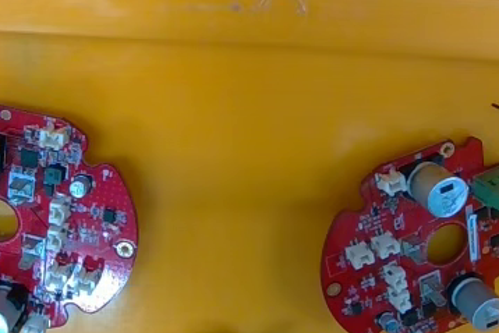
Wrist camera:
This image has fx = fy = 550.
Q: Would the test x < width / 2 evaluate to true for the silver capacitor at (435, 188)?
A: no
Q: Is more or less of the silver capacitor found on the photo's left half than on its right half?
A: less
